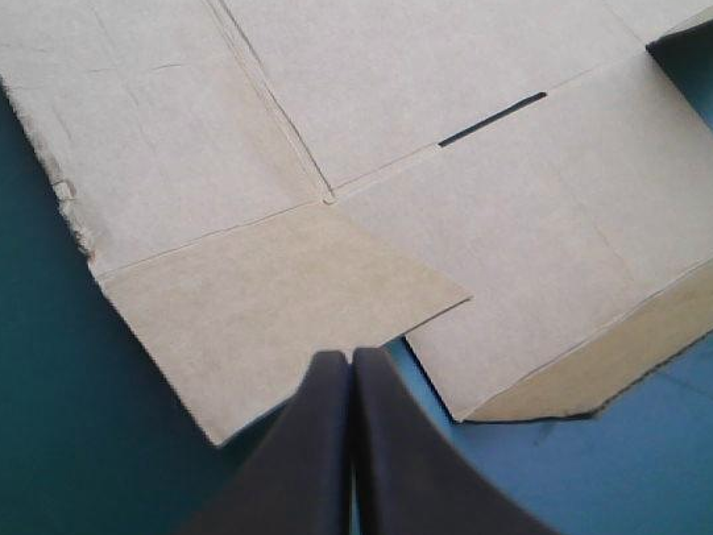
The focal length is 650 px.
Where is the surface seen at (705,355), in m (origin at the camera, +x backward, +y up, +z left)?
(-0.275, -0.036, -0.143)

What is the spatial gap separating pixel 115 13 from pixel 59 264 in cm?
12.2

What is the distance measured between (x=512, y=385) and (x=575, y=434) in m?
0.029

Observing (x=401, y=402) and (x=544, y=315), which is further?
(x=544, y=315)

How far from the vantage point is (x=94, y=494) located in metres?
0.238

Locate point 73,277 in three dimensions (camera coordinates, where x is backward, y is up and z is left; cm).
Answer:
(-26.0, -0.4, 11.3)

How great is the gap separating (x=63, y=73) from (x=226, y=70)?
0.071 metres

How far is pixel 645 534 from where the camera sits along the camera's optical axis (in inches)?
9.92

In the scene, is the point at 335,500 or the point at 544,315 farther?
the point at 544,315

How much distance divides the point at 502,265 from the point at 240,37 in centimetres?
15.9

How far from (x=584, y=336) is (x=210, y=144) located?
0.178 metres

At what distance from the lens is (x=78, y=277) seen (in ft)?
0.852

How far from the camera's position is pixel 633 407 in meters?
0.266

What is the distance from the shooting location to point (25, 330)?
252 mm

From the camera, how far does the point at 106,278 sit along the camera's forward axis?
0.257 m

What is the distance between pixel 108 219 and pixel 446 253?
142 mm

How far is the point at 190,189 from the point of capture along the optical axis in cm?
27.5

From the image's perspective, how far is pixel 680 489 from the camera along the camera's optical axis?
0.258m

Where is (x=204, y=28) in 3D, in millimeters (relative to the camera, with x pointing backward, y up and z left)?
(-298, 112, 71)

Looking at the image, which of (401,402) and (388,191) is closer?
(401,402)

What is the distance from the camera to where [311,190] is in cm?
28.0
